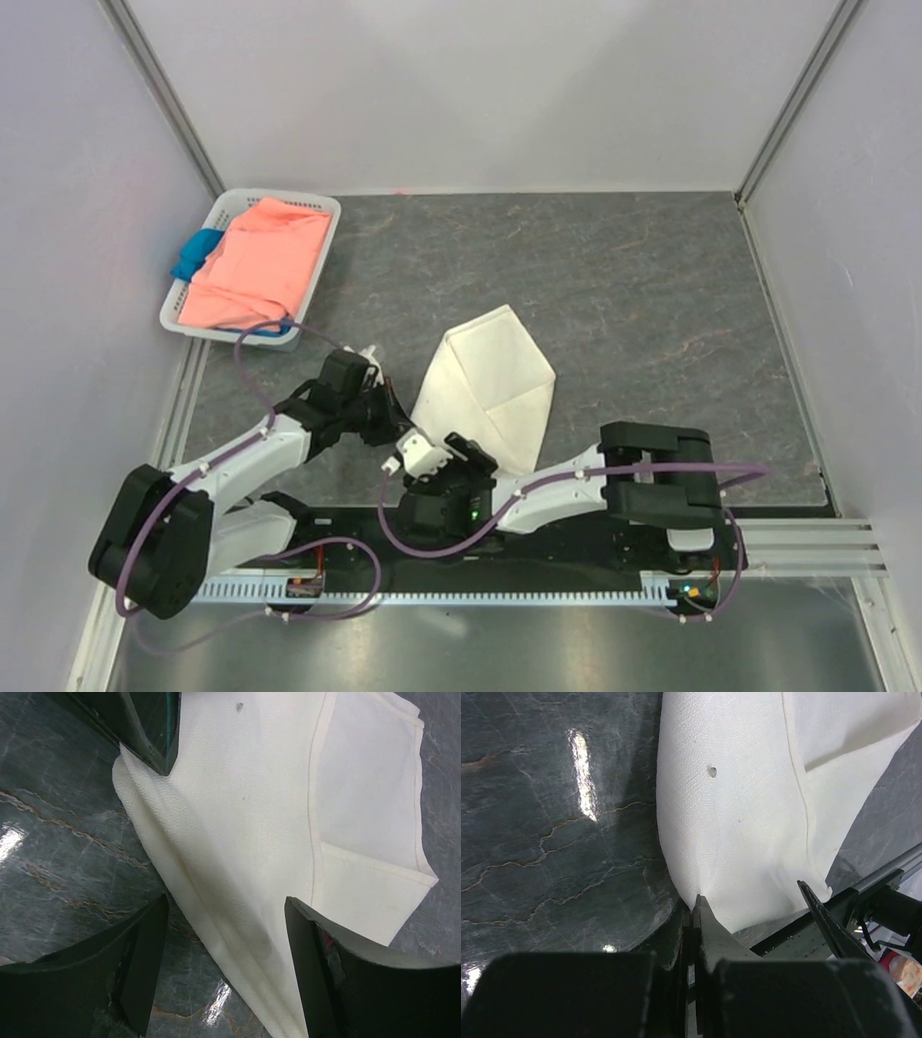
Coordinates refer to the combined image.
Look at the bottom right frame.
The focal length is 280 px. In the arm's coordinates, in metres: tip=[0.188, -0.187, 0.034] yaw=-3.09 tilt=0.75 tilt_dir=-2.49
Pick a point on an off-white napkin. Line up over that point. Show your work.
Off-white napkin: at (749, 800)
Going straight down, the gripper lands at: (662, 879)
Error right in the image ≈ 0.062 m
Error up in the image ≈ 0.039 m
Image right, in the arm's axes = (cos(yaw), sin(yaw)) = (cos(-3.09), sin(-3.09)) = (-0.999, -0.052)
Image up, in the arm's axes = (-sin(yaw), cos(yaw)) = (0.052, -0.999)
Move = error right × image right + error up × image up = 0.062 × (-0.999, -0.052) + 0.039 × (0.052, -0.999) = (-0.060, -0.042) m
New position = tip + move = (0.188, -0.187) + (-0.060, -0.042) = (0.128, -0.229) m
Distance to move = √((-0.060)² + (-0.042)²) = 0.073 m
Lined up before the move (within 0.02 m)? 0.073 ≥ 0.02, so no
